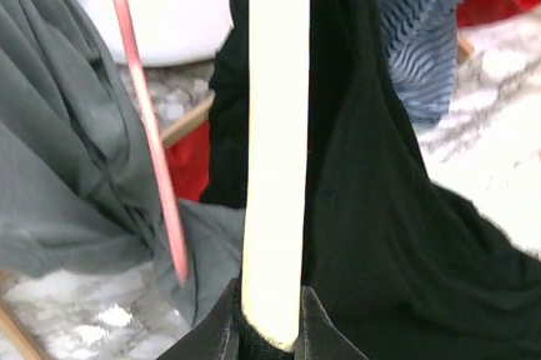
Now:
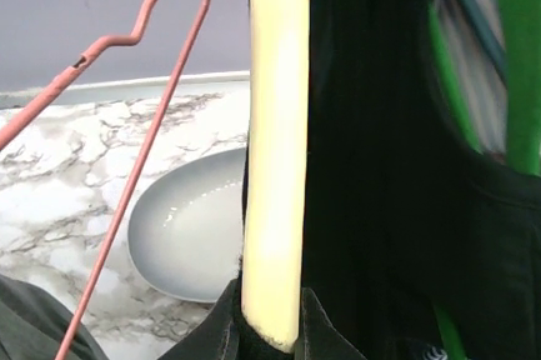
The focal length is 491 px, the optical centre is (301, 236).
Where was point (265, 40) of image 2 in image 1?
out of view
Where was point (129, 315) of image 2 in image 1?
hidden
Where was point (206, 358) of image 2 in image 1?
on the gripper
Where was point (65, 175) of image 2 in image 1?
out of view
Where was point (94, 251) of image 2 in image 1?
hidden
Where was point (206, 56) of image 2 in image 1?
out of view
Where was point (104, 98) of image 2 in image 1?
out of view
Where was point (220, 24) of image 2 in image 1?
out of view
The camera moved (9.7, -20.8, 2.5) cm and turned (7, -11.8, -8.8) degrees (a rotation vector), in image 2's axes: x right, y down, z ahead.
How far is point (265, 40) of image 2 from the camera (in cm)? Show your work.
Same point in image 1: out of view, so can't triangulate
Depth by eye ≈ 10.1 cm
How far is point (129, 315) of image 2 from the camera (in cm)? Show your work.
Same point in image 1: hidden, so can't triangulate
Depth by eye ≈ 57.2 cm
